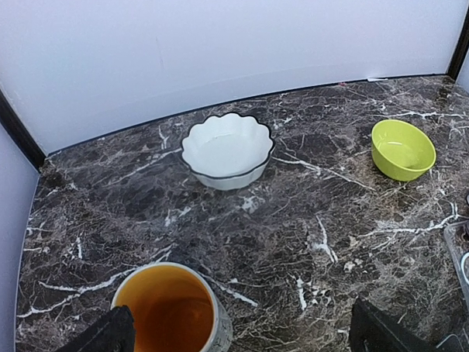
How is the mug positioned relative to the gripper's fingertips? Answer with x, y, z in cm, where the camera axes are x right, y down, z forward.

(-6.2, 10.7, 17.2)

